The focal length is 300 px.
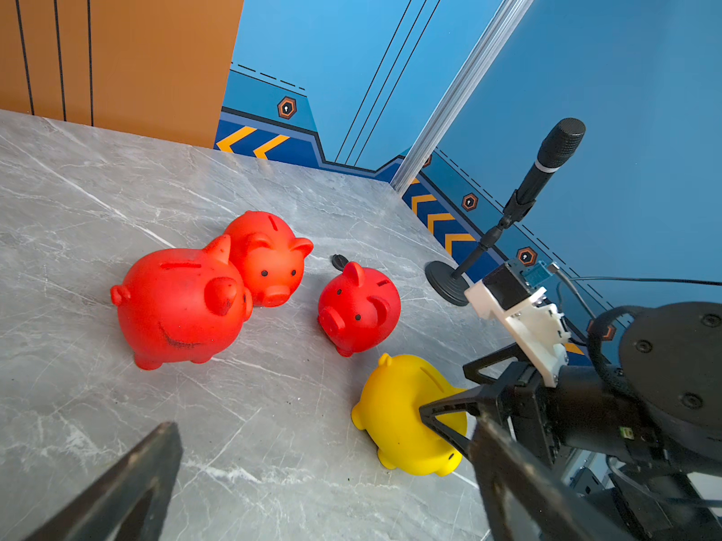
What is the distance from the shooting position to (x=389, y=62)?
0.697m

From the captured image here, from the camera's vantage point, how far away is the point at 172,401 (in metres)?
0.273

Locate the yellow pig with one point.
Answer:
(402, 411)

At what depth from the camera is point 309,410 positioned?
0.344 meters

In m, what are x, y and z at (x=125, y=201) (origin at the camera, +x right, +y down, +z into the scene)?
(-0.330, -0.091, 0.388)

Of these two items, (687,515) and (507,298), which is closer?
(507,298)

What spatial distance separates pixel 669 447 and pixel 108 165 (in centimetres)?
64.6

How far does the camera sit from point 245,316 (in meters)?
0.300

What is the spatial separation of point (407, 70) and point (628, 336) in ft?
2.408

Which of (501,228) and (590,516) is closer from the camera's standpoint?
(590,516)

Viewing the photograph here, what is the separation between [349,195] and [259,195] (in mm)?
261

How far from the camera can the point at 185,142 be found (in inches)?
22.28

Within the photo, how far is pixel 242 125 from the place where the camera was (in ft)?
1.993

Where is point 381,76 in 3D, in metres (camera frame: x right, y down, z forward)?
(0.044, -0.425, 0.712)

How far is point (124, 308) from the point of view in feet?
0.770

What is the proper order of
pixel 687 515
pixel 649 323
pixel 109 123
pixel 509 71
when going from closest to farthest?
pixel 649 323, pixel 687 515, pixel 109 123, pixel 509 71

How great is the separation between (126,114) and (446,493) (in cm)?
71.9

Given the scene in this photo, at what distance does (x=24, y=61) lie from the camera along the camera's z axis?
0.371 metres
